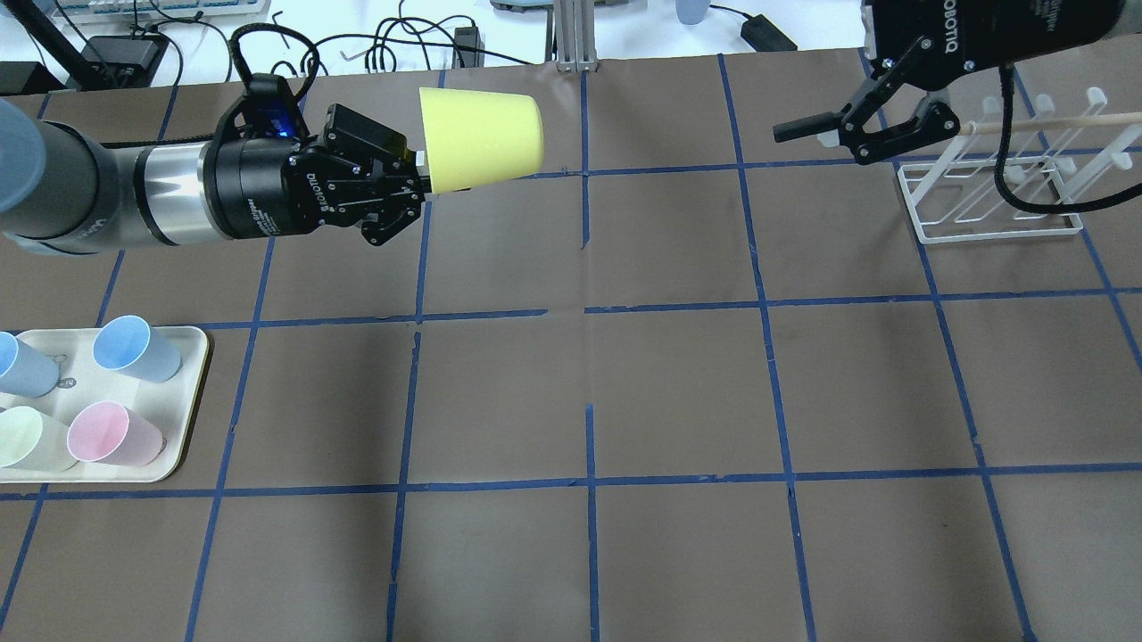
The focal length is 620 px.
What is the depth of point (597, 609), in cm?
72.3
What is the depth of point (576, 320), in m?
0.878
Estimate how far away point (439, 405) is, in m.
0.838
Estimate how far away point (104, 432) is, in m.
0.808
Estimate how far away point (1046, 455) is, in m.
0.770
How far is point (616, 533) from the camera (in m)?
0.758
